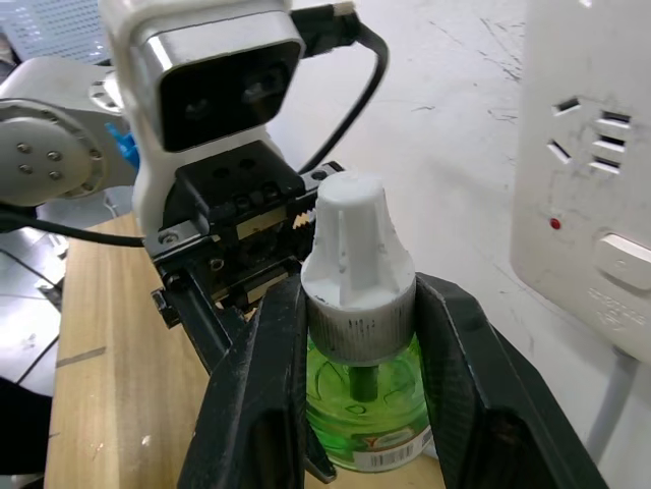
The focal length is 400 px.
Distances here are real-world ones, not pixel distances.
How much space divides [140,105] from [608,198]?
13.3 cm

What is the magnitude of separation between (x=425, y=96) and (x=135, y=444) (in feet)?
1.085

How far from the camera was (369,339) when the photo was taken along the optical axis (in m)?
0.086

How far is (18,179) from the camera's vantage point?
0.180 metres

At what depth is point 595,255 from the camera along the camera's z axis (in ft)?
0.411

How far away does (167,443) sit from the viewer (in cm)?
30.9

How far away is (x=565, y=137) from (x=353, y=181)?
0.249 ft

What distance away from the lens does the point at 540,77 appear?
0.384 feet

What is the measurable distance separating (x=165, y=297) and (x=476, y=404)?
107 millimetres

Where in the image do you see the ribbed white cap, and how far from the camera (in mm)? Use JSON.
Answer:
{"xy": [358, 265], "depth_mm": 83}

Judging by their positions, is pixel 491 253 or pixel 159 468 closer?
pixel 491 253

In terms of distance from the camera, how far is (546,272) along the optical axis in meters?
0.149

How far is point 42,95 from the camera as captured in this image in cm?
17.4

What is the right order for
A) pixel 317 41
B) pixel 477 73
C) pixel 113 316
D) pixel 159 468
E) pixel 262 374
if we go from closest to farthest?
pixel 262 374
pixel 317 41
pixel 477 73
pixel 159 468
pixel 113 316

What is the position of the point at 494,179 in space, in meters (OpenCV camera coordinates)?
(0.085, -0.032, 0.200)

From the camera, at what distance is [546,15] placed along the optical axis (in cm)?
10.6

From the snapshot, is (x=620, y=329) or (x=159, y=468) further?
(x=159, y=468)

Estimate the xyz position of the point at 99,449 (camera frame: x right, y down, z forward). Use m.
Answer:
(-0.180, 0.163, 0.313)
